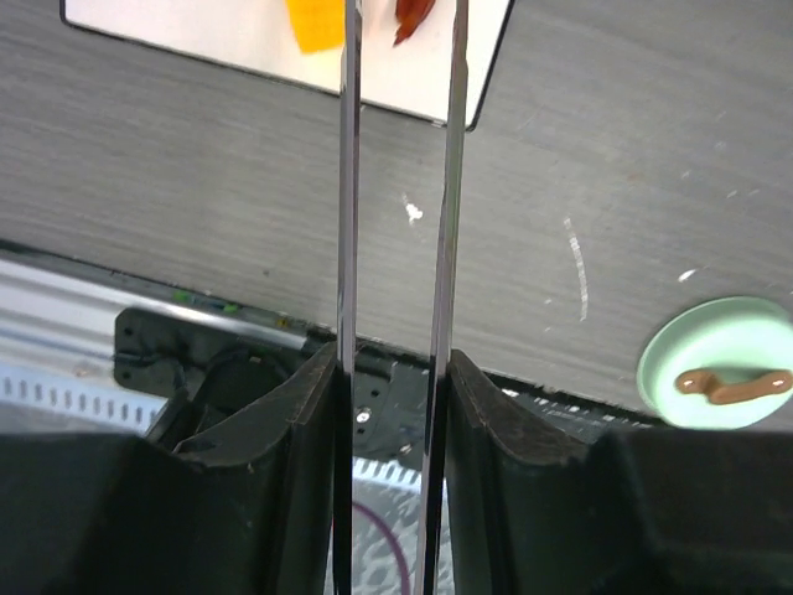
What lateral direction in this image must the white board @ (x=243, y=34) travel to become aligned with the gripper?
right
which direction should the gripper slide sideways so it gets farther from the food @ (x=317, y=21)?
right
